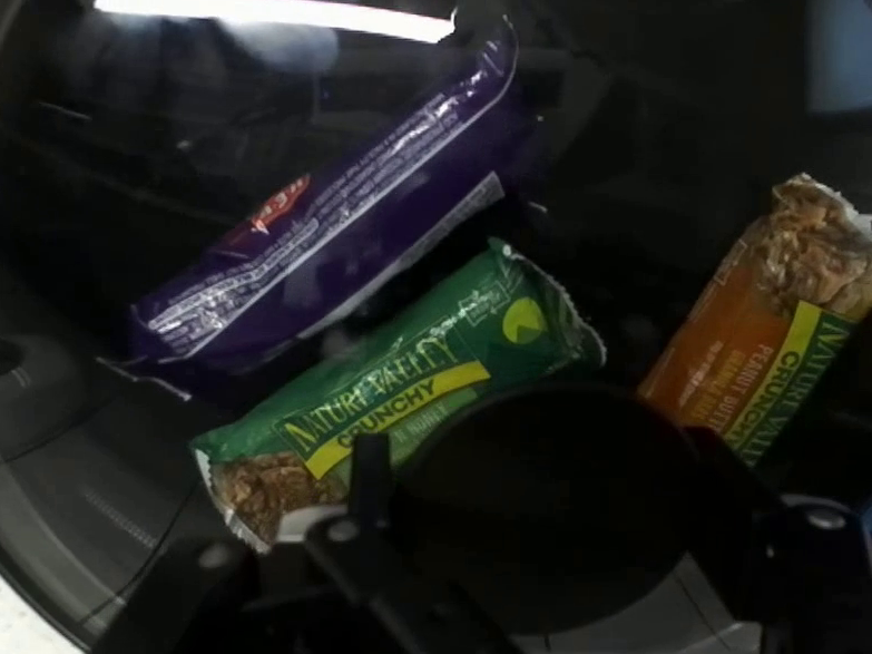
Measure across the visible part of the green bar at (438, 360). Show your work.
Real size ≈ 12.7 cm
Edge pixels: (206, 486), (566, 292)
Size in the image = √((566 - 206)² + (486 - 292)²) = 409 px
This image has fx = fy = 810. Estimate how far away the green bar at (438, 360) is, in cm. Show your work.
Depth = focal length × real size / size in the image = 810 × 12.7 / 409 = 25.2 cm
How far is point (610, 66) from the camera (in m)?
0.228
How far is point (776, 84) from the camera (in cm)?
22.7
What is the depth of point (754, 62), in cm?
22.5
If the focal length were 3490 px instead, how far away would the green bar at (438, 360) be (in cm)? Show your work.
Depth = focal length × real size / size in the image = 3490 × 12.7 / 409 = 108.4 cm
